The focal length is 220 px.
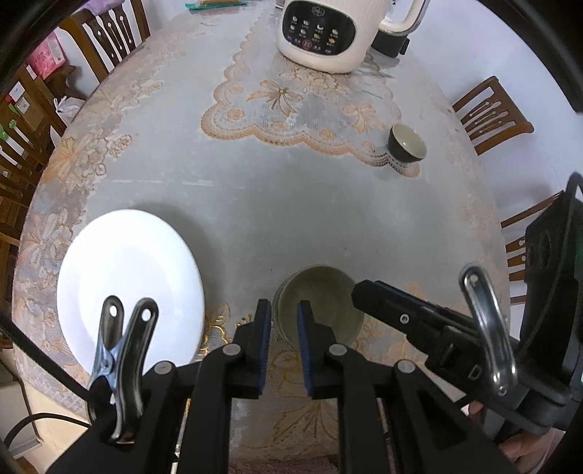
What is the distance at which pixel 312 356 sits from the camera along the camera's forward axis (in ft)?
0.250

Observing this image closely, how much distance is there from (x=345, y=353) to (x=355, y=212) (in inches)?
6.82

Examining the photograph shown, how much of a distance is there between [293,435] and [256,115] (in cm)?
34.5

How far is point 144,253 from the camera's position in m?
0.156

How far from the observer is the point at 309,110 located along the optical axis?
9.92 inches

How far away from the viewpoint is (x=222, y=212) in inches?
7.71

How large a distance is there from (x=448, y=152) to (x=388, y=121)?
14.4 centimetres

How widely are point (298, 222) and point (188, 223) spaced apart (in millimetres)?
101

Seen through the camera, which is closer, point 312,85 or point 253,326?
point 253,326

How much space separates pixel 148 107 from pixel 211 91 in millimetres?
89

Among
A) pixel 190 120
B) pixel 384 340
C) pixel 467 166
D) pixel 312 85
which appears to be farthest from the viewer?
pixel 467 166

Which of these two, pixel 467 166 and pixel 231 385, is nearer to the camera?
pixel 231 385

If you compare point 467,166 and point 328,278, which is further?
point 467,166

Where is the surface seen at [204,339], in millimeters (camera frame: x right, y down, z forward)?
(-64, 74, 165)

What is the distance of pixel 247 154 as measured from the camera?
216 millimetres

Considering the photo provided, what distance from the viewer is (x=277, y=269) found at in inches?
7.54

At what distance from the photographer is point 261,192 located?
20.7 cm

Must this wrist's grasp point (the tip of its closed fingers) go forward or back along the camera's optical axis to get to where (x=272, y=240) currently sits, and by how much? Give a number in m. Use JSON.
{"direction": "forward", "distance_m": 0.067}

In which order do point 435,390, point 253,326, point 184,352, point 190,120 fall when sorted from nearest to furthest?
point 435,390
point 253,326
point 184,352
point 190,120

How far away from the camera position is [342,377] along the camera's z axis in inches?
2.60

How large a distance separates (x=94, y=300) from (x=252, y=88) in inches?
12.19

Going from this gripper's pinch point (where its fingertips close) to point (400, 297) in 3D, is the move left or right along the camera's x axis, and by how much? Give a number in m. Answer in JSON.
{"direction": "right", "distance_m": 0.065}

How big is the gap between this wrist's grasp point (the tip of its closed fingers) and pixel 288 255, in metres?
0.072

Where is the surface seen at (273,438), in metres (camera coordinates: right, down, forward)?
(-0.008, 0.172, 0.150)

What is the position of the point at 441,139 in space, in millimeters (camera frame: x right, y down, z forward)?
(301, -208, 308)

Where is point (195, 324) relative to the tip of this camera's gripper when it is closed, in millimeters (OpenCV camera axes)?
(-60, 17, 9)

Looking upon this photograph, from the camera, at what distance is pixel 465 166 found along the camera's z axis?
0.308m
